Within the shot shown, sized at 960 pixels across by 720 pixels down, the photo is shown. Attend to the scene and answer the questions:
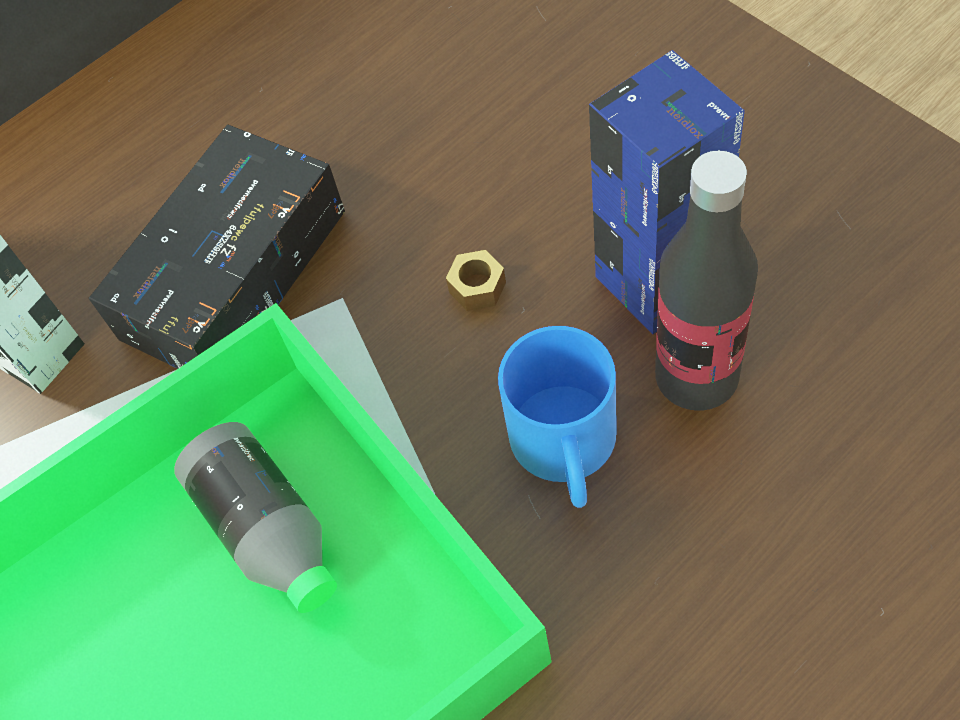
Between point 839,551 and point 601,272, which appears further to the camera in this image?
point 601,272

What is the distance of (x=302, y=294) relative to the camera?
0.930m

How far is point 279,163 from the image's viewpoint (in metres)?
0.916

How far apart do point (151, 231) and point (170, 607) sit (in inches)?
11.06

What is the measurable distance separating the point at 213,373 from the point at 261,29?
0.395 m

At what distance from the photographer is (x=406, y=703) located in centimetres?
76.1

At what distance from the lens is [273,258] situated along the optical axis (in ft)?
2.928

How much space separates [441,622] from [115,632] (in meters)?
0.222

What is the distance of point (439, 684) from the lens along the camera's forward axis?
30.10 inches

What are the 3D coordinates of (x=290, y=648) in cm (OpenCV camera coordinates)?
(-12.5, 19.0, 78.7)

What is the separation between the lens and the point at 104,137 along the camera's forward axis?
1.034 m

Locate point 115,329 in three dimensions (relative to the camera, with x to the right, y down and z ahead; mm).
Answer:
(-277, -23, 905)

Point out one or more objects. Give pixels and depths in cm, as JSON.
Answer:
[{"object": "bottle", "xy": [256, 513], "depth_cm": 77.2}, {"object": "mug", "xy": [560, 394], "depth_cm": 85.8}]

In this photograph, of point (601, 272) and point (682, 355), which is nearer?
point (682, 355)

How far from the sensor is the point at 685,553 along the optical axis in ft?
2.605

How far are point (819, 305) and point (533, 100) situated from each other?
11.79 inches

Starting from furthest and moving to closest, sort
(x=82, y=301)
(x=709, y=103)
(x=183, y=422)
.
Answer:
(x=82, y=301), (x=183, y=422), (x=709, y=103)

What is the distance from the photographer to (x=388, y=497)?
83.3 cm
